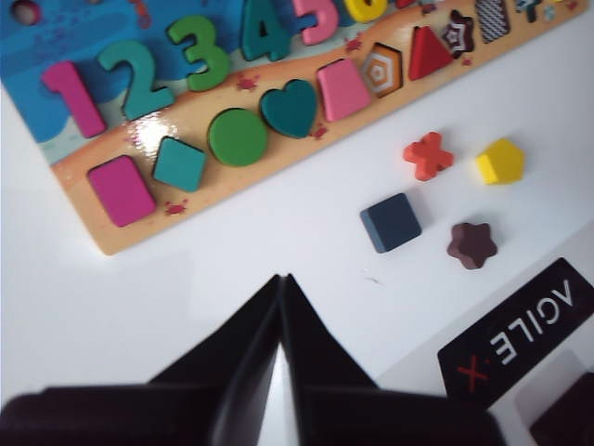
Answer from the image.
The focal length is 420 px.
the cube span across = 4 centimetres
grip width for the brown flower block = 3 centimetres
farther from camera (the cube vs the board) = the cube
